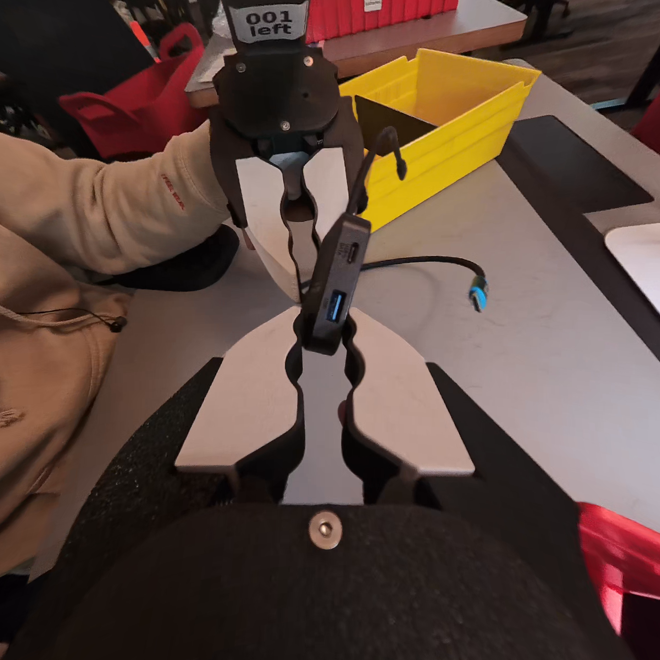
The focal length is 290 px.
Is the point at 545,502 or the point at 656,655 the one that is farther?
the point at 656,655

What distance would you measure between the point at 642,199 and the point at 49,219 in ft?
2.341

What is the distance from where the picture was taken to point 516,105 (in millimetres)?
386

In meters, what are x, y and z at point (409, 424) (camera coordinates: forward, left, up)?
(0.074, -0.020, -0.024)

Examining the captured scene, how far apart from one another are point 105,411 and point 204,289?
0.178m

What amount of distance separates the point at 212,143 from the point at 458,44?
753 mm

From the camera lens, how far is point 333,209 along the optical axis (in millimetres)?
176

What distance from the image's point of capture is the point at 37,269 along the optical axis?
0.317 meters

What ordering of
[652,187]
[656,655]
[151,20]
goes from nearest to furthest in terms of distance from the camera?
[656,655]
[652,187]
[151,20]

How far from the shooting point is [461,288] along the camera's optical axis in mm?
330

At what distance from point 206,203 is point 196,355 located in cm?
17.1

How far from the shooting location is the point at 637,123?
163.8 centimetres

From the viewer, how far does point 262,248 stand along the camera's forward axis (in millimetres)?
173

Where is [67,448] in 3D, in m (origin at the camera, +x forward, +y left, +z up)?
(0.293, 0.271, -0.122)

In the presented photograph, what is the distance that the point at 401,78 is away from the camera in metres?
0.478

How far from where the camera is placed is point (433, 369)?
9.3 centimetres

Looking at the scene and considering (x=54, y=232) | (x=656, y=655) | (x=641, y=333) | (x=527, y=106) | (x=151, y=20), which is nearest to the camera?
(x=656, y=655)

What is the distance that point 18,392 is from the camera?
0.274 m

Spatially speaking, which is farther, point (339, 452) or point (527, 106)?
point (527, 106)

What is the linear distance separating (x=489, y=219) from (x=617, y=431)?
0.276 metres

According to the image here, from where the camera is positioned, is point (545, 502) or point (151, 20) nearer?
point (545, 502)

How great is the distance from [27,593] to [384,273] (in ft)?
1.393

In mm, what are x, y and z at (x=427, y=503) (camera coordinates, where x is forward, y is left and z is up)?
(62, -21, -37)
